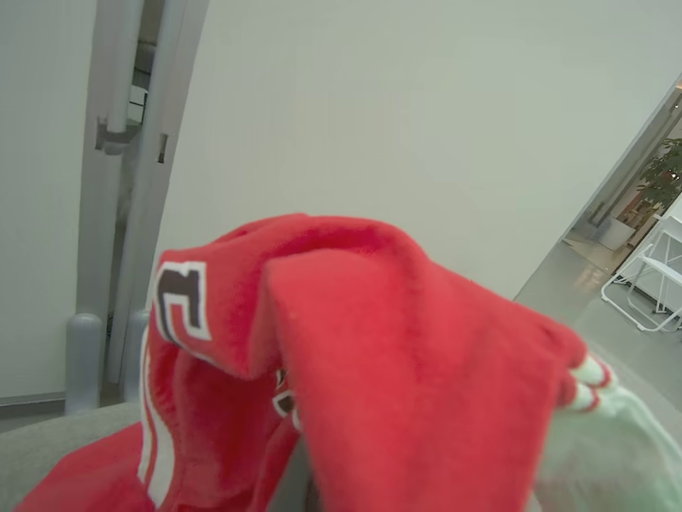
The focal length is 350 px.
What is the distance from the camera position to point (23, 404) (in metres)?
0.53

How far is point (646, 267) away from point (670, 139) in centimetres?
191.8

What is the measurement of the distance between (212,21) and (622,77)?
2.356 feet

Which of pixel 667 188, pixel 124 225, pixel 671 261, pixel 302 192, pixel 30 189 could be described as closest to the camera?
pixel 30 189

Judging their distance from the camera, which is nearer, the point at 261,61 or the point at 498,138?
the point at 261,61

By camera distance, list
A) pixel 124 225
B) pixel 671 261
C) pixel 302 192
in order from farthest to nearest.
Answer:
1. pixel 671 261
2. pixel 302 192
3. pixel 124 225

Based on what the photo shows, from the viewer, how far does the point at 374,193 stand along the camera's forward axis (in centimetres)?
54.1

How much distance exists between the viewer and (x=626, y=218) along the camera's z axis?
3.51 metres

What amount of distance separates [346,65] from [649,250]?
289.1 cm

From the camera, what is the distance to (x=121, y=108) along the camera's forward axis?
0.36 meters

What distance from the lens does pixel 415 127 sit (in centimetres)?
49.6

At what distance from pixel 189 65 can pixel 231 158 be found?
0.341ft

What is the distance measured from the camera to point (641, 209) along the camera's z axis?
3.44m

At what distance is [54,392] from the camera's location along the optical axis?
0.53 metres

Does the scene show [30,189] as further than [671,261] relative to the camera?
No

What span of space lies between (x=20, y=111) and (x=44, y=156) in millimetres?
44

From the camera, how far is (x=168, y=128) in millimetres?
387

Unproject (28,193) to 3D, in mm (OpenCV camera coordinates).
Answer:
(-311, -62, 370)

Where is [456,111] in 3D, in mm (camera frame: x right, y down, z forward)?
(173, -217, 504)

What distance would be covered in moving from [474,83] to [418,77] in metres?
0.10

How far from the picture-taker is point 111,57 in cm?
33.4

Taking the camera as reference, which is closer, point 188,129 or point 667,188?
point 188,129

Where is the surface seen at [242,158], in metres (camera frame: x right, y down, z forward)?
(-0.117, -0.118, 0.434)
